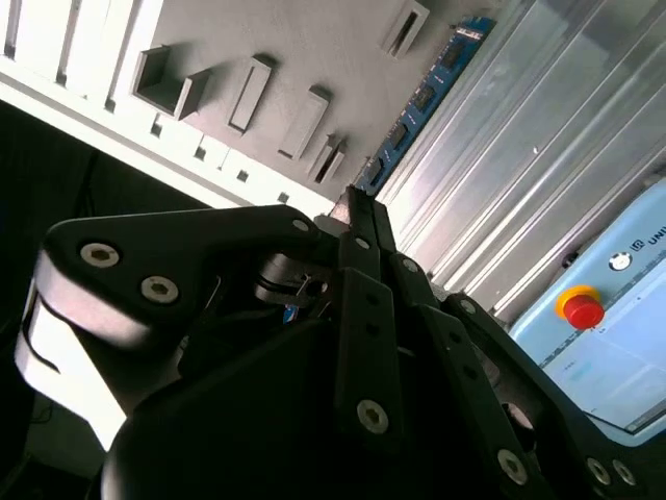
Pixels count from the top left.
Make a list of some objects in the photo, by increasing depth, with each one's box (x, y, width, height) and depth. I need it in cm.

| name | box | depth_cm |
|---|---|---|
| gray plastic slot holder | [380, 0, 50, 58] | 27.0 |
| gray plastic slot holder | [227, 56, 45, 78] | 30.2 |
| gray U-shaped bracket | [132, 46, 78, 74] | 30.3 |
| gray plastic slot holder | [278, 86, 51, 74] | 32.4 |
| gray plastic slot holder | [308, 135, 37, 48] | 32.7 |

